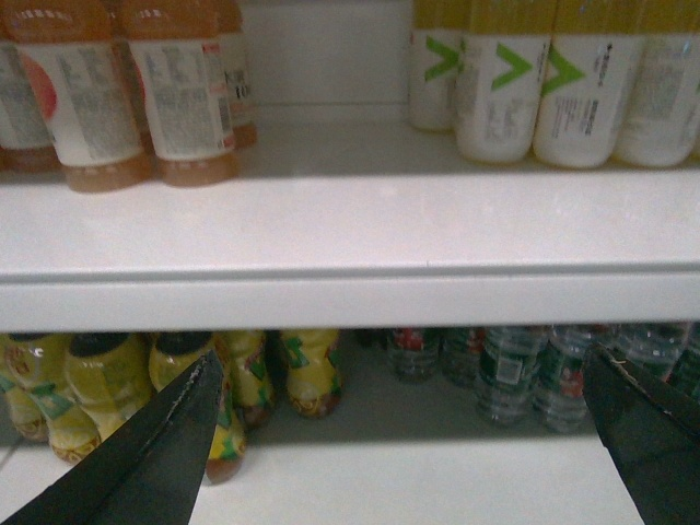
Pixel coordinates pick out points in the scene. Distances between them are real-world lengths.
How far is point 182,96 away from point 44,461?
1.392 ft

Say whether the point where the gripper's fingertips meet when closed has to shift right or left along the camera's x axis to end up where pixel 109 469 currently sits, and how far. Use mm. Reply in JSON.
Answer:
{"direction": "left", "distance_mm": 47}

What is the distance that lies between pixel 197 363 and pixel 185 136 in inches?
11.58

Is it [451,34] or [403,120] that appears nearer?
[451,34]

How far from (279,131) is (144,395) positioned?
316 millimetres

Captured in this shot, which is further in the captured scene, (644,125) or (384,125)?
(384,125)

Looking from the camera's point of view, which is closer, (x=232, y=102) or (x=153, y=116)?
(x=153, y=116)

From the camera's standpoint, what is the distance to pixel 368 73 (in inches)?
20.49

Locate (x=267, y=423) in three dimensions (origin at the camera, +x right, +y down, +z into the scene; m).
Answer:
(-0.105, 0.172, 0.502)

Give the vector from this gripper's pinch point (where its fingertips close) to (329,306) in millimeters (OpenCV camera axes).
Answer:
(-26, -3, 156)

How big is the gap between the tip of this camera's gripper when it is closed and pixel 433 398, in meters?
0.47

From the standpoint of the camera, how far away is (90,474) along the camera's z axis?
0.217 feet

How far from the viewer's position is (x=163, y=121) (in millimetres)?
333

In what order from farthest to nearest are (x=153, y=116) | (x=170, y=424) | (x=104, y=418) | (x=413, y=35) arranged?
(x=413, y=35) > (x=104, y=418) > (x=153, y=116) > (x=170, y=424)

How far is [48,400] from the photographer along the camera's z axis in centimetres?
39.1

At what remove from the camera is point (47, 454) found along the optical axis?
470 mm

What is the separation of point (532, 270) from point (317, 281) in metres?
0.12

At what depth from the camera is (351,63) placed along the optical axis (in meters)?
0.51

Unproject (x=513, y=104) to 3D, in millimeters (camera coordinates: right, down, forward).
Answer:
(128, -142, 365)

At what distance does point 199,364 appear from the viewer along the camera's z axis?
0.298 feet

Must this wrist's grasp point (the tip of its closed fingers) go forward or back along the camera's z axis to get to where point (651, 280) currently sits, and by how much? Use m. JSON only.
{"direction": "forward", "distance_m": 0.152}

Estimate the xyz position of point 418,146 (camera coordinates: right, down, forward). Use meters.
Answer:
(0.062, -0.135, 0.463)

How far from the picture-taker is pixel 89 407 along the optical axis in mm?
376

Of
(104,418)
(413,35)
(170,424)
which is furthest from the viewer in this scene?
(413,35)

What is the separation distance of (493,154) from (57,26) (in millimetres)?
344

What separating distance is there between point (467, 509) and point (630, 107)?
39.9 centimetres

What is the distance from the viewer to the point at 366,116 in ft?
1.78
